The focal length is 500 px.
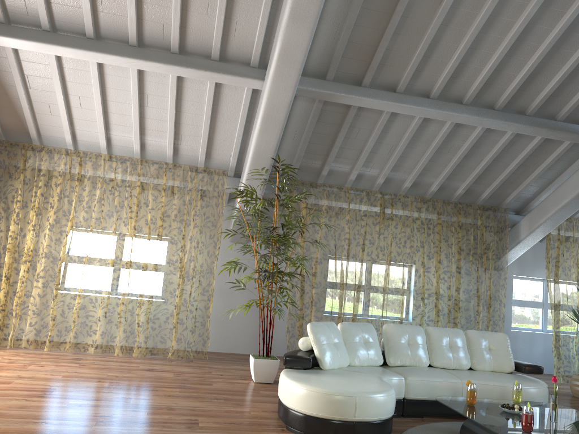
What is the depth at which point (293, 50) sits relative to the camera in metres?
4.70

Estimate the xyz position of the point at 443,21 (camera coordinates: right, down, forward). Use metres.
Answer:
(1.57, -1.99, 5.11)

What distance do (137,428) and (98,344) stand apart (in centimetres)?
1059

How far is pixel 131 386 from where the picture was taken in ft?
15.8

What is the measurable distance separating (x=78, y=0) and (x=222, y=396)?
160 inches

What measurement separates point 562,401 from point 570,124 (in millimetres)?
3413

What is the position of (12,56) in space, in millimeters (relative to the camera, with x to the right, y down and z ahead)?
(-2960, -1721, 5363)

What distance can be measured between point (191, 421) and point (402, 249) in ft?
31.1

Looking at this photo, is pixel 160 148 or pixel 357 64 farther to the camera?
pixel 160 148

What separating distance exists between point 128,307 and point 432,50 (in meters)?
10.7

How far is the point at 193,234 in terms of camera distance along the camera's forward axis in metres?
12.6

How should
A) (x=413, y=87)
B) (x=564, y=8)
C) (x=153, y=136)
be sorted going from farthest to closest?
(x=153, y=136) > (x=413, y=87) > (x=564, y=8)

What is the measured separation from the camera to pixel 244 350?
7541 mm

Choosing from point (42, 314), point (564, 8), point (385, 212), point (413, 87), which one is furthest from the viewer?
point (42, 314)

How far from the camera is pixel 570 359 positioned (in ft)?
41.7

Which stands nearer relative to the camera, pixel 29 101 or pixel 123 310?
pixel 29 101

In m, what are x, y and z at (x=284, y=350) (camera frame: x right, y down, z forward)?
(-0.08, 2.03, 7.66)

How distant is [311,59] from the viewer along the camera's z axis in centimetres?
550

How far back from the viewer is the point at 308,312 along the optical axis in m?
12.4

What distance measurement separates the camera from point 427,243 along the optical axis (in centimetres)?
1257

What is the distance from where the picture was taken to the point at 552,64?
5580mm

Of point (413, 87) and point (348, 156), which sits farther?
point (348, 156)

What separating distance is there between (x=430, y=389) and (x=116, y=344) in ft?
30.2
